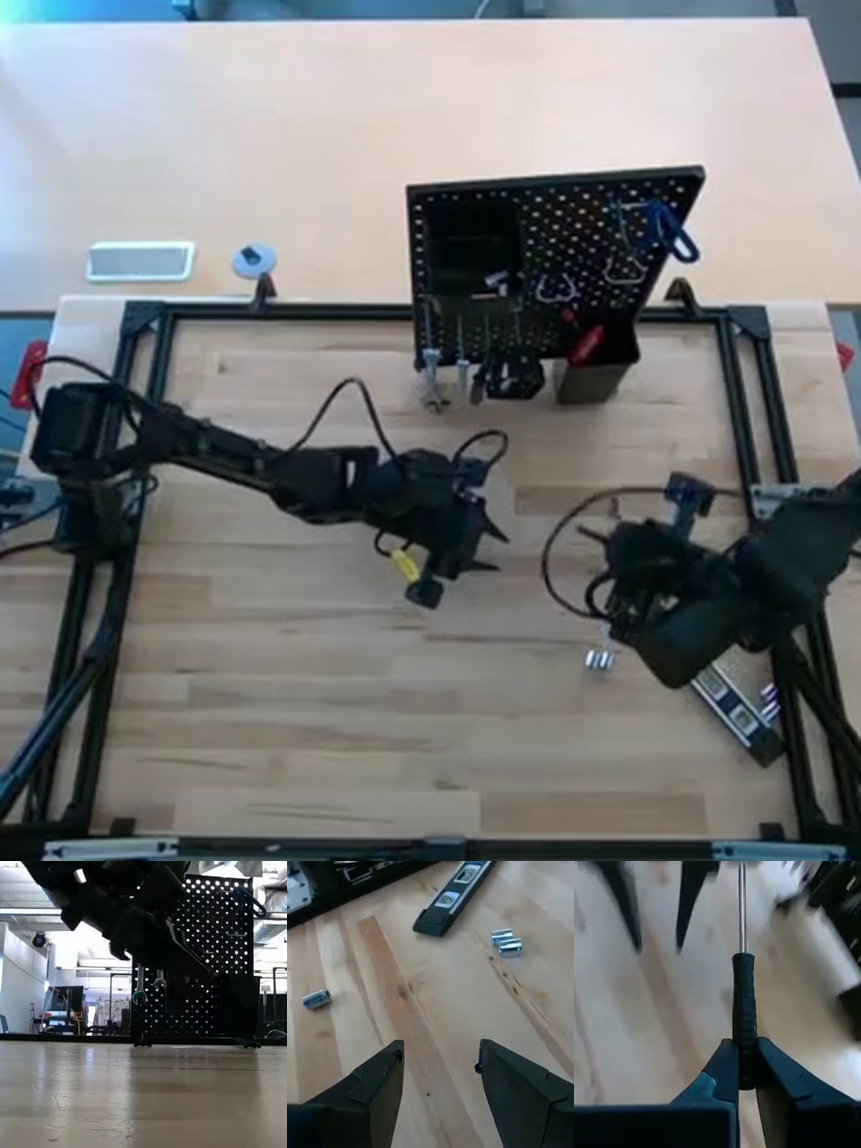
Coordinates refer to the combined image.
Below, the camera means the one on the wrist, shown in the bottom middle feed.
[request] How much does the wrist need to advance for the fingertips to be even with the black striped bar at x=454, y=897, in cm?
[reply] 25.3
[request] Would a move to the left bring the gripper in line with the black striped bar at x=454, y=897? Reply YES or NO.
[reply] NO
